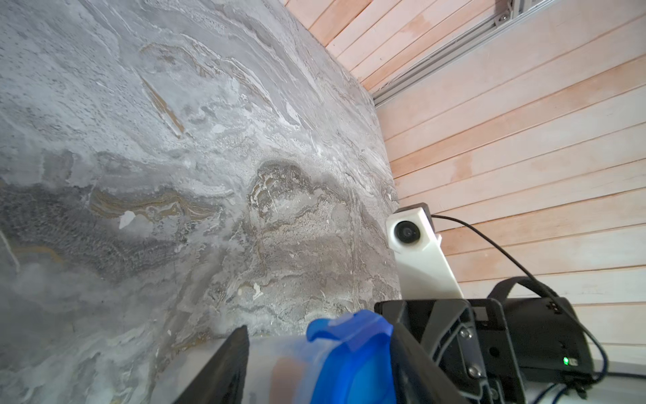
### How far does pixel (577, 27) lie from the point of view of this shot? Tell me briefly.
The z-distance from the camera to pixel (577, 27) is 49.6cm.

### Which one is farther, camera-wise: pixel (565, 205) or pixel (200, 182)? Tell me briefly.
For pixel (565, 205) versus pixel (200, 182), the deeper object is pixel (565, 205).

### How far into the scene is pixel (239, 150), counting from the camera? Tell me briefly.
Pixel (239, 150) is at a depth of 23.6cm.

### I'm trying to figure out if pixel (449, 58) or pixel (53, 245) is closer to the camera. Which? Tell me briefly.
Weighing pixel (449, 58) against pixel (53, 245) for camera distance, the nearer is pixel (53, 245).

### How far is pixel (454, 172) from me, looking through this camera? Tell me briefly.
Pixel (454, 172) lies at roughly 63.6cm from the camera.

